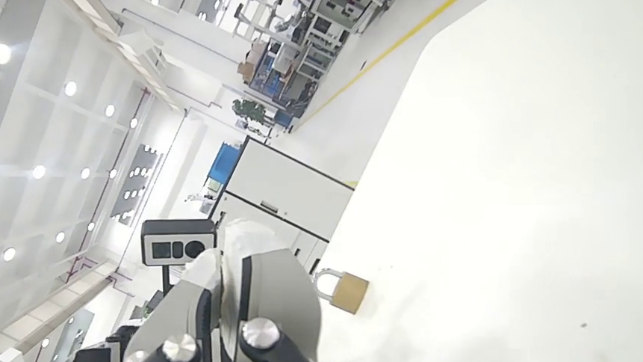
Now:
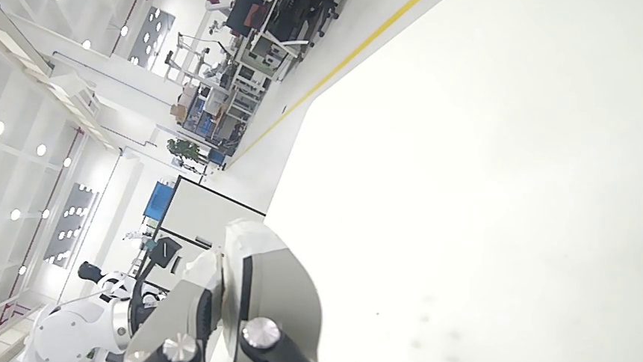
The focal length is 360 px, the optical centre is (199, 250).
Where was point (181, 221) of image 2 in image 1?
[248, 183]
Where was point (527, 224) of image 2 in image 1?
out of view
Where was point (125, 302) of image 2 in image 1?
hidden
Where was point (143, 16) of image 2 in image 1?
out of view
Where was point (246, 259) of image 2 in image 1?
moved
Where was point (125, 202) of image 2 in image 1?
[188, 164]
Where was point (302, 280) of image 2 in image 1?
moved
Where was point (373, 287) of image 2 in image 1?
[563, 279]
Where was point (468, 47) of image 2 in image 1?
out of view
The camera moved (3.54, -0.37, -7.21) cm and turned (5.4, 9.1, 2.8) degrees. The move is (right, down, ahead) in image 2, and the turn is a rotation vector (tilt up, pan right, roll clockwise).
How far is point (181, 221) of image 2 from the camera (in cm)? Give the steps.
In image 1: (248, 183)
Lens distortion: small
Corrected for the turn = (248, 183) rotated by (-5.4, -9.1, -2.8) degrees = (188, 217)
Parallax in x = 188 - 181 = 7 px, too small to triangulate
Depth ≈ 267.0 cm
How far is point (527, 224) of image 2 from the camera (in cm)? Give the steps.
In image 1: out of view, so can't triangulate
Depth ≈ 19.1 cm
